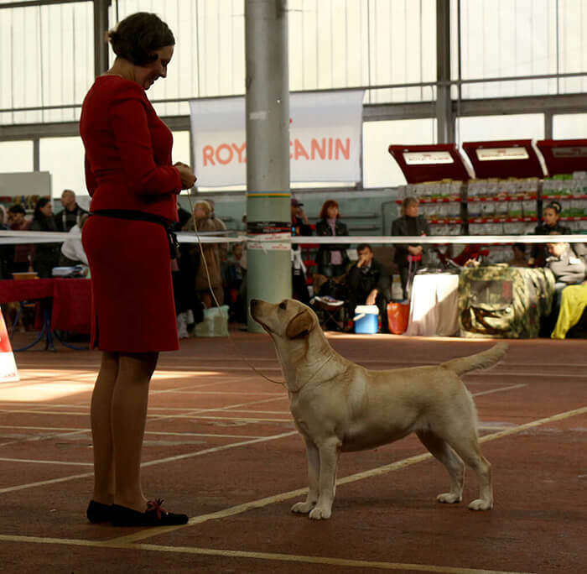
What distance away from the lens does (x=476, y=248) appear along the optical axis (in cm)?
1695

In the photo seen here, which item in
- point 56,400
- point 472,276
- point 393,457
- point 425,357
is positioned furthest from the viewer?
point 472,276

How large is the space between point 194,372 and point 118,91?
642 centimetres

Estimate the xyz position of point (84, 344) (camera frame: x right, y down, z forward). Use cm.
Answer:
(-254, 70, 1342)

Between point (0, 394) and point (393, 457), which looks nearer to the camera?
point (393, 457)

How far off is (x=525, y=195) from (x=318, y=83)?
24.2 feet

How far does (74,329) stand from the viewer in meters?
12.2

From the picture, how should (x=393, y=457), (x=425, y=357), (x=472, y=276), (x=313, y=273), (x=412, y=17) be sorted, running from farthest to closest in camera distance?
(x=412, y=17), (x=313, y=273), (x=472, y=276), (x=425, y=357), (x=393, y=457)

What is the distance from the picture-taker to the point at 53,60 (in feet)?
85.8

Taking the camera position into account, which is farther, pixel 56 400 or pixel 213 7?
pixel 213 7

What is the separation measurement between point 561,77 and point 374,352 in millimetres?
11977

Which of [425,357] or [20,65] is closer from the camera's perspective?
[425,357]

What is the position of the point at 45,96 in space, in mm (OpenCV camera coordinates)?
(-5836, -4493, 26000)

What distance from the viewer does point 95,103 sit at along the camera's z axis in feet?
11.5

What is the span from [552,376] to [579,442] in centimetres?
369

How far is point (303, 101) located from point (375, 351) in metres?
9.27

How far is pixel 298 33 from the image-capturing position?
78.3ft

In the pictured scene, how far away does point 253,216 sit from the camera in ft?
48.5

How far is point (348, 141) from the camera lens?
792 inches

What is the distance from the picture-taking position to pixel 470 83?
22266mm

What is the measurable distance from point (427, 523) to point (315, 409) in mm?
529

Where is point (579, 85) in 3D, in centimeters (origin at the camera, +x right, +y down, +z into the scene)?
(563, -396, 2169)

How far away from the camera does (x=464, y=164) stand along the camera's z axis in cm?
1844
